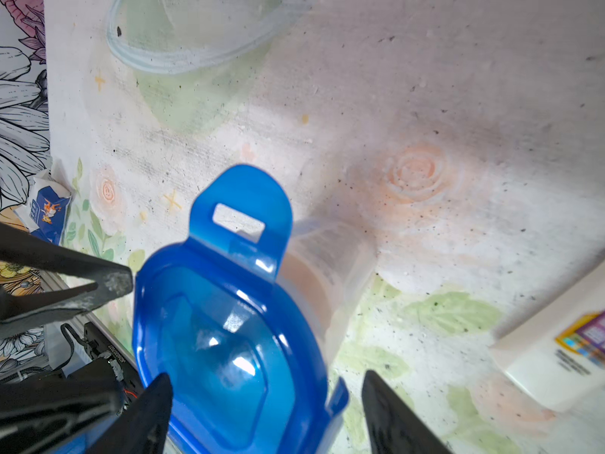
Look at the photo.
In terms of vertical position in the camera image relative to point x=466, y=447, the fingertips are further up.
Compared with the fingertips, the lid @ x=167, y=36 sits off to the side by 10.2cm to the left.
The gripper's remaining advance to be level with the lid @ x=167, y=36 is 25.2cm.
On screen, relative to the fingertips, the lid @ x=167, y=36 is higher.
